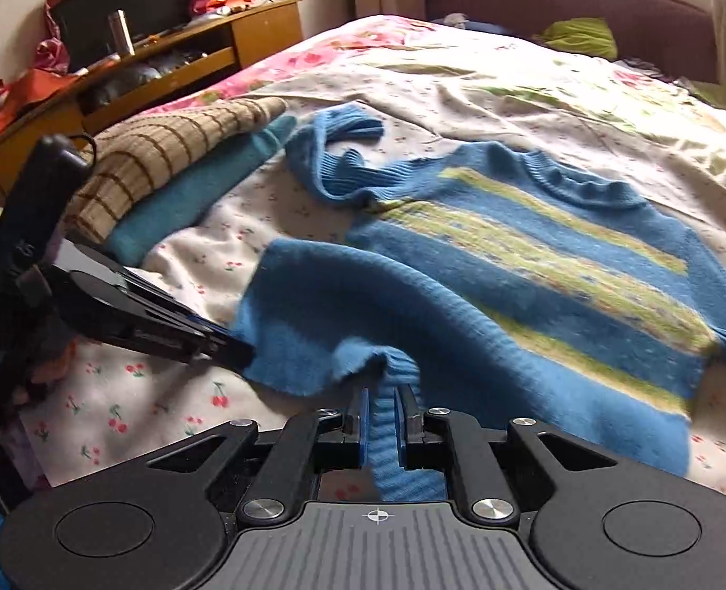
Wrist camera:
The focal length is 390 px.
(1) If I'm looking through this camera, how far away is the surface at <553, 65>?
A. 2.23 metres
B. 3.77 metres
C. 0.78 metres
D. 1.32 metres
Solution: C
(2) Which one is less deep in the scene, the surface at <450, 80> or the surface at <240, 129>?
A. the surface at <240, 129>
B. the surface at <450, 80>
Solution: A
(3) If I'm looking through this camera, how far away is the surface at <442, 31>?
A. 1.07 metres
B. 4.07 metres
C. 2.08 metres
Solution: A
